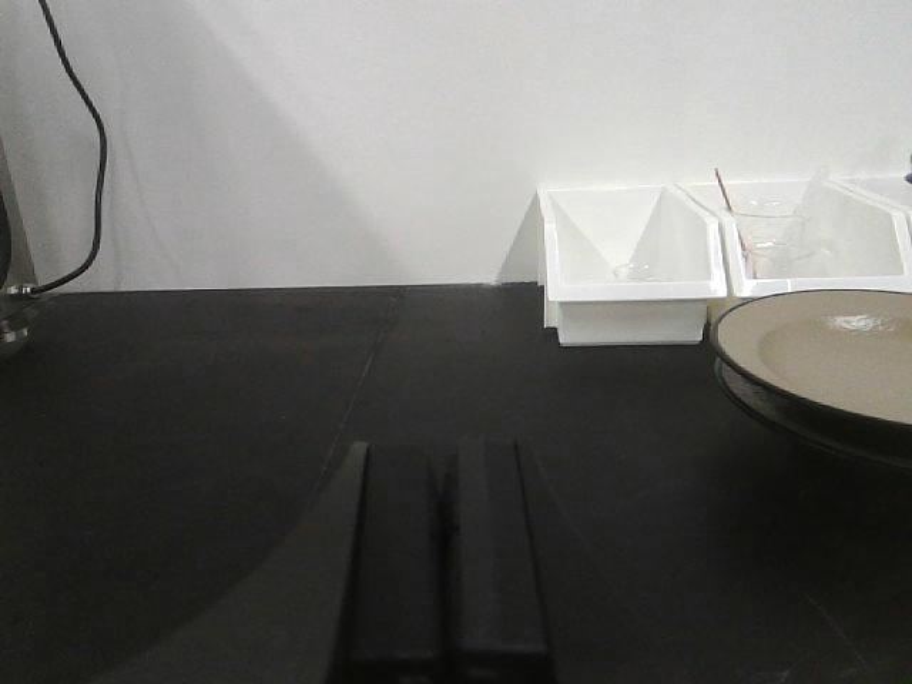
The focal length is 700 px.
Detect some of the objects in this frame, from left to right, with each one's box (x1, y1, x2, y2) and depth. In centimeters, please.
1. white plastic bin: [539, 187, 727, 345]; 83.4 cm
2. white plastic bin: [680, 180, 912, 301]; 69.2 cm
3. beige plate: [712, 291, 912, 425]; 51.1 cm
4. clear plastic cup: [732, 200, 814, 279]; 80.1 cm

